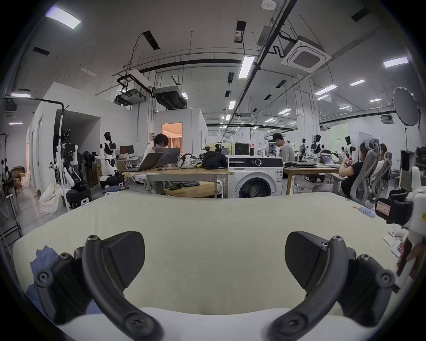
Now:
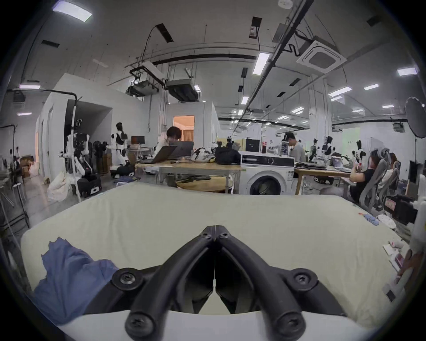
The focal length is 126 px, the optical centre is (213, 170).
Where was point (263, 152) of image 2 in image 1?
[251, 154]
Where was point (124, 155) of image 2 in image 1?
[113, 165]
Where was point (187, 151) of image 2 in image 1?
[173, 158]
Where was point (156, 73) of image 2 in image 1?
[143, 81]
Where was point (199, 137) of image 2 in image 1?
[187, 144]
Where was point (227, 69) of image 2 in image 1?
[213, 74]
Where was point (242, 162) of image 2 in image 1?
[229, 165]
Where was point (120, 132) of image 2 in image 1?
[109, 141]
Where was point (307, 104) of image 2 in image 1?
[293, 105]
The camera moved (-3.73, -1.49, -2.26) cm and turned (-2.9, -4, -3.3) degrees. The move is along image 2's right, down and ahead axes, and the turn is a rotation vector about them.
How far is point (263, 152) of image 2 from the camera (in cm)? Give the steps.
Same point in image 1: (251, 154)
Lens distortion: small
Corrected for the turn = (251, 154) rotated by (2.9, 4, 3.3) degrees = (262, 150)
Disparity in y = 150 - 152 = -2 px, too small to triangulate
Depth by eye ≈ 161.5 cm
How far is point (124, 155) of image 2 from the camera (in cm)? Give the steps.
Same point in image 1: (113, 165)
Lens distortion: too large to triangulate
Depth by eye ≈ 291.9 cm
